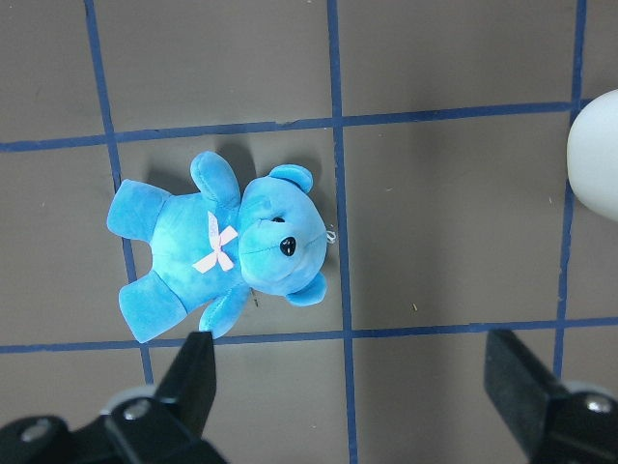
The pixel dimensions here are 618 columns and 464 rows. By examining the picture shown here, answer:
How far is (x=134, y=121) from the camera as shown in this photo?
46.6cm

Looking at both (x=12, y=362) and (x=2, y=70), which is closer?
(x=2, y=70)

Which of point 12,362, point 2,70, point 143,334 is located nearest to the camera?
point 143,334

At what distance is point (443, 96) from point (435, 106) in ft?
0.044

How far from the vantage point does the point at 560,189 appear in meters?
0.464

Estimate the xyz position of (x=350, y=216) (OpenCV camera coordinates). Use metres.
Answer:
(0.039, -0.016, 0.475)

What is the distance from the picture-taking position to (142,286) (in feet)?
1.404

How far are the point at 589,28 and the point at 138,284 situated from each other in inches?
20.00

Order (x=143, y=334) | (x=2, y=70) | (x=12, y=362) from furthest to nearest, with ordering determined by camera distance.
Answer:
1. (x=12, y=362)
2. (x=2, y=70)
3. (x=143, y=334)

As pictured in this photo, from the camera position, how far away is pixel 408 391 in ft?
1.666

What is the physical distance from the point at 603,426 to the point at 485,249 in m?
0.398

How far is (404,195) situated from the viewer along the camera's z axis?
47.0 centimetres

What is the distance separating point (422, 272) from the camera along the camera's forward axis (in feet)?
1.585

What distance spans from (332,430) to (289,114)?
0.359 metres

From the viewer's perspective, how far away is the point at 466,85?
0.450 metres

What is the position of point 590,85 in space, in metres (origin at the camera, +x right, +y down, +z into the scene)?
(0.278, -0.146, 0.446)

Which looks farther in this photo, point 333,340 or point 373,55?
point 333,340

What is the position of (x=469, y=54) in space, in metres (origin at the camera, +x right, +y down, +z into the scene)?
(0.156, -0.176, 0.445)

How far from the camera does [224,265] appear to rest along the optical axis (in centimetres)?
42.4

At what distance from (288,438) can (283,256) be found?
25.4 cm

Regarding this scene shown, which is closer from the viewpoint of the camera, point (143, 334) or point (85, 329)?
point (143, 334)

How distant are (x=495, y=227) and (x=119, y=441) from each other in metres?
0.448

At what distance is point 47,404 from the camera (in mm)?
526
